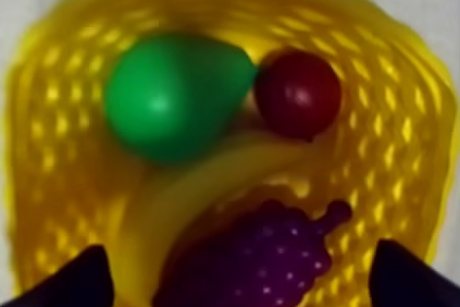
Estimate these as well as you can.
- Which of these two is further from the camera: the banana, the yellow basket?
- the banana
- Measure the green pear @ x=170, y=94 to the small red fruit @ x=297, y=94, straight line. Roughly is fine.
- 65 mm
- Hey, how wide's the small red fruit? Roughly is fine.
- 45 mm
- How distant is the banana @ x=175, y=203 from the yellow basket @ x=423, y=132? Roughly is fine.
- 133 mm
